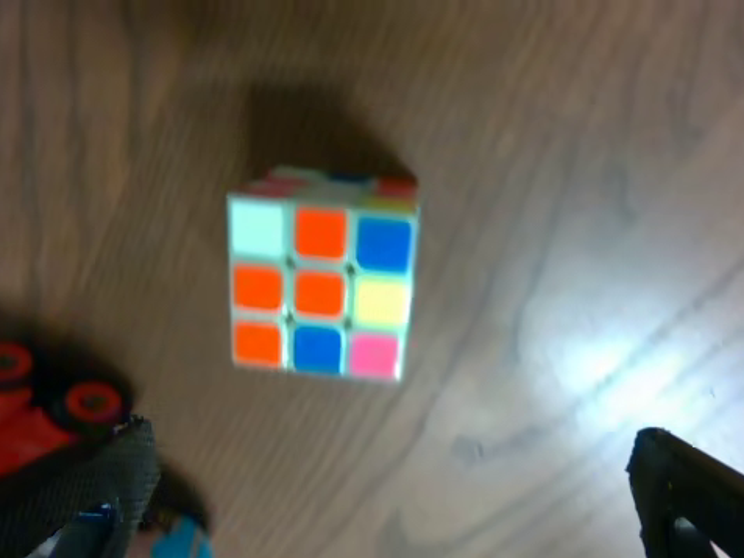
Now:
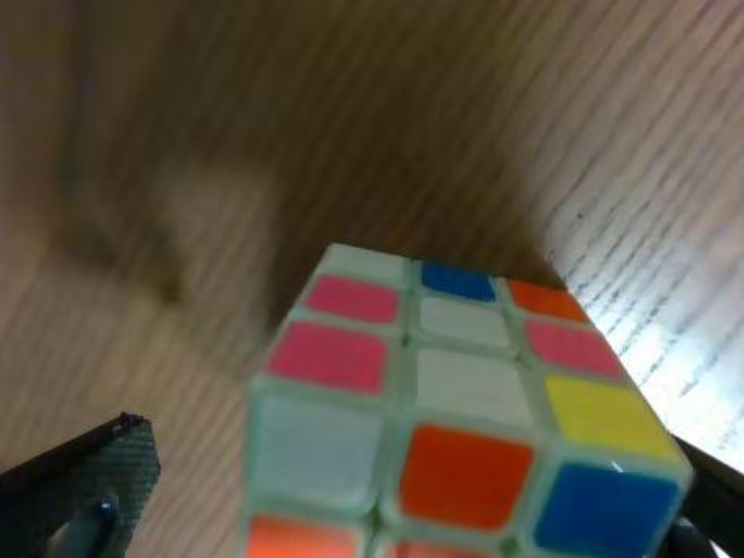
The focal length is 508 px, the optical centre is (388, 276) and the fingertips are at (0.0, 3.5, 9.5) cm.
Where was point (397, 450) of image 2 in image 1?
[291, 223]
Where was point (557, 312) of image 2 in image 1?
[400, 185]
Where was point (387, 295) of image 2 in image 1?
[303, 183]
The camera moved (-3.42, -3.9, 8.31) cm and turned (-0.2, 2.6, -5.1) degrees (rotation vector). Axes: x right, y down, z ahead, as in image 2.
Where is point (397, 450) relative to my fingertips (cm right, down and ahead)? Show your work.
Same point in image 1: (291, 223)
Lens distortion: small
Without the rotation = (291, 223) rotated by (0.2, -2.6, 5.1) degrees = (272, 211)
Shift in y = 211 - 450 = -239 px
Pixels from centre = 211 - 276 = -65 px
Depth = (focal length * move down - pixels from centre * move ahead) / shift = (508 * (-3.9) - (-65) * 8.31) / (-239) = (-1981.2 - (-540.15)) / (-239) = -1441.05 / (-239) = 6.0 cm
Right of the camera = (x - centre x) * depth / focal length = (397 - 388) * 6.0 / 508 = 0.1 cm
Down from the camera = (y - centre y) * depth / focal length = (450 - 276) * 6.0 / 508 = 2.1 cm
Offset = (right, down, depth) - fingertips = (0.1, 2.1, 6.0) - (0.0, 3.5, 9.5) = (0.1, -1.4, -3.5) cm
Between the fingers? no
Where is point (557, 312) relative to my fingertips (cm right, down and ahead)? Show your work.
Same point in image 1: (400, 185)
Lens distortion: small
Without the rotation = (400, 185) rotated by (0.2, -2.6, 5.1) degrees = (385, 184)
Shift in x = 385 - 557 = -172 px
Pixels from centre = 385 - 388 = -3 px
Depth = (focal length * move right - pixels from centre * move ahead) / shift = (508 * (-3.42) - (-3) * 8.31) / (-172) = (-1737.36 - (-24.93)) / (-172) = -1712.43 / (-172) = 10.0 cm
Right of the camera = (x - centre x) * depth / focal length = (557 - 388) * 10.0 / 508 = 3.3 cm
Down from the camera = (y - centre y) * depth / focal length = (312 - 276) * 10.0 / 508 = 0.7 cm
Offset = (right, down, depth) - fingertips = (3.3, 0.7, 10.0) - (0.0, 3.5, 9.5) = (3.3, -2.8, 0.5) cm
Between the fingers? no
